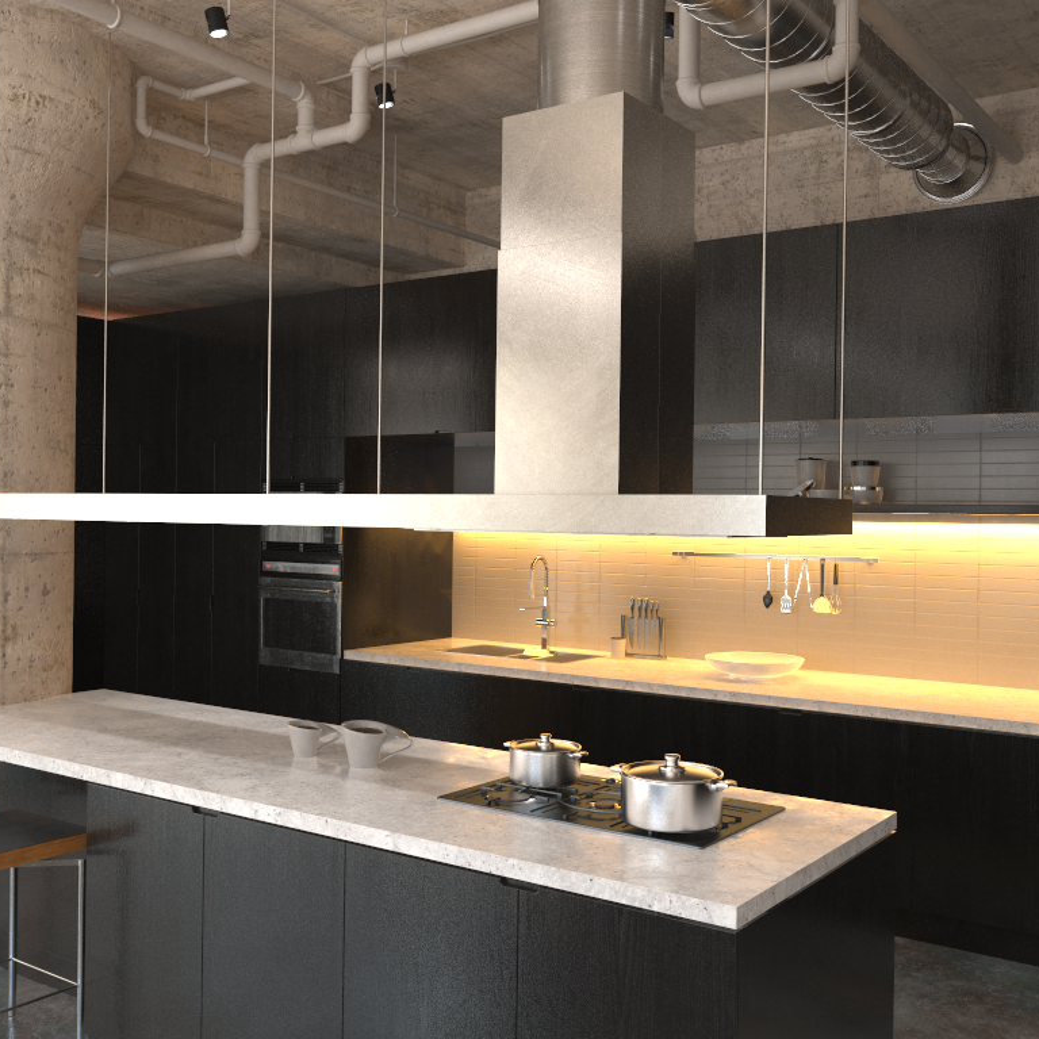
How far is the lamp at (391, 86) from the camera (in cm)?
534.8
